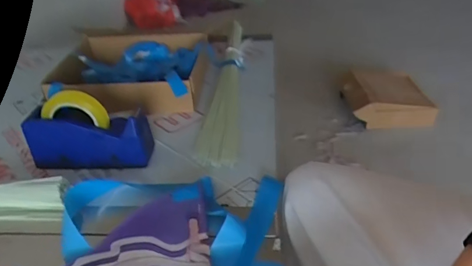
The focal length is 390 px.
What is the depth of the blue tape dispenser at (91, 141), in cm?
68.1
